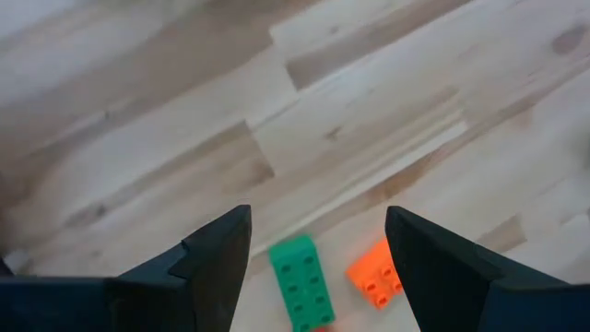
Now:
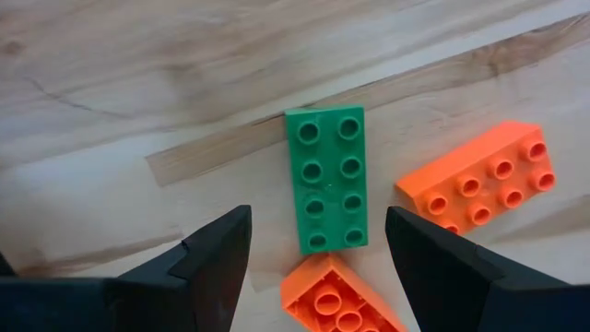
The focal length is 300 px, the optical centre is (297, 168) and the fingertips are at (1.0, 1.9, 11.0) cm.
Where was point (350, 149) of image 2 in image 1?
[312, 271]
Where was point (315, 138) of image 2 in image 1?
[290, 271]
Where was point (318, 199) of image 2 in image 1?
[299, 303]
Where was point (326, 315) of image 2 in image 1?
out of view
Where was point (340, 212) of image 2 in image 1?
[313, 307]
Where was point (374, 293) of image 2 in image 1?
out of view
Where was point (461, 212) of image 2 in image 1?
[387, 286]
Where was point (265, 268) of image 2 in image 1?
out of view
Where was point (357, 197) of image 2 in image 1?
[321, 296]
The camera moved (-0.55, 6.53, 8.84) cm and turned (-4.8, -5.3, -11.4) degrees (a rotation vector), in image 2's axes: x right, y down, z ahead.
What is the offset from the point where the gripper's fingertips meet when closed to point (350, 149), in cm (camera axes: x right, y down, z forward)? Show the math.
In image 1: (312, 271)
Lens distortion: small
Without the rotation = (312, 271) rotated by (4.8, 5.3, 11.4) degrees = (321, 248)
Parallax in y = 248 - 149 = 99 px
Pixels from centre = 248 - 168 = 80 px
Depth = (focal length * move down - pixels from centre * move ahead) / parallax = (300 * 6.53 - 80 * 8.84) / 99 = (1959 - 707.2) / 99 = 1251.8 / 99 = 12.6 cm
Right of the camera = (x - centre x) * depth / focal length = (350 - 297) * 12.6 / 300 = 2.2 cm
Down from the camera = (y - centre y) * depth / focal length = (149 - 168) * 12.6 / 300 = -0.8 cm
Offset = (right, down, depth) - fingertips = (2.2, -0.8, 12.6) - (1.0, 1.9, 11.0) = (1.2, -2.7, 1.6) cm
Between the fingers? no
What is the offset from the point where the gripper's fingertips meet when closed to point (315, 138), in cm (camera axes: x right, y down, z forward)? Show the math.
In image 1: (290, 271)
Lens distortion: small
Without the rotation = (290, 271) rotated by (4.8, 5.3, 11.4) degrees = (300, 243)
Parallax in y = 243 - 138 = 105 px
Pixels from centre = 243 - 168 = 75 px
Depth = (focal length * move down - pixels from centre * move ahead) / parallax = (300 * 6.53 - 75 * 8.84) / 105 = (1959 - 663) / 105 = 1296 / 105 = 12.3 cm
Right of the camera = (x - centre x) * depth / focal length = (315 - 297) * 12.3 / 300 = 0.7 cm
Down from the camera = (y - centre y) * depth / focal length = (138 - 168) * 12.3 / 300 = -1.2 cm
Offset = (right, down, depth) - fingertips = (0.7, -1.2, 12.3) - (1.0, 1.9, 11.0) = (-0.3, -3.1, 1.3) cm
Between the fingers? no
